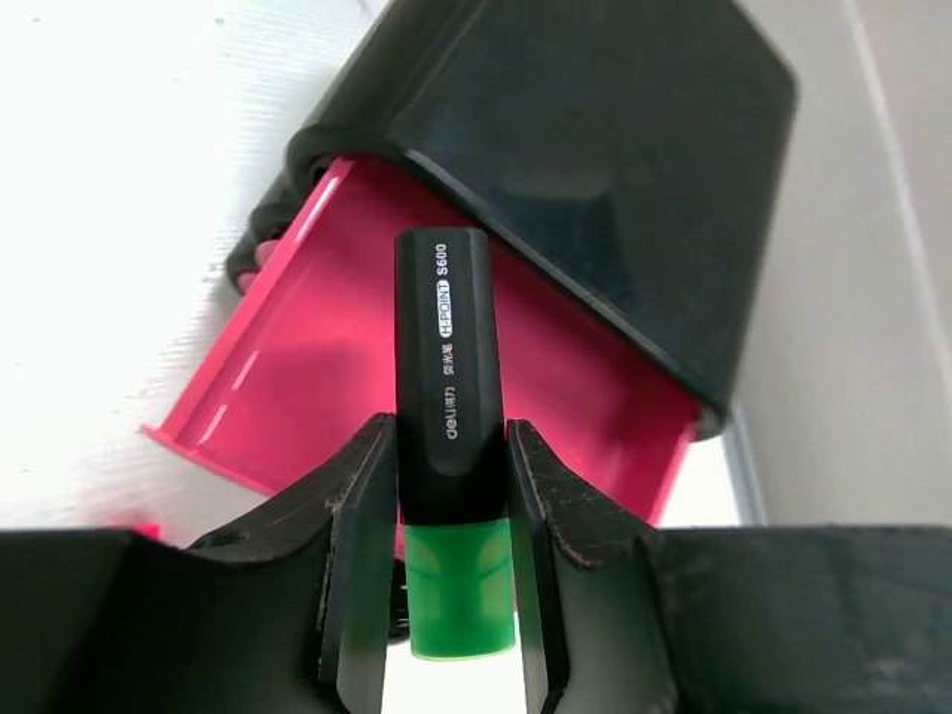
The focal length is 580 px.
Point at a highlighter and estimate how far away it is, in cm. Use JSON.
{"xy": [451, 432], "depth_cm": 13.4}
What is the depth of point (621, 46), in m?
0.22
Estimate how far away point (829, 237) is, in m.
0.48
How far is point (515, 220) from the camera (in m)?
0.18
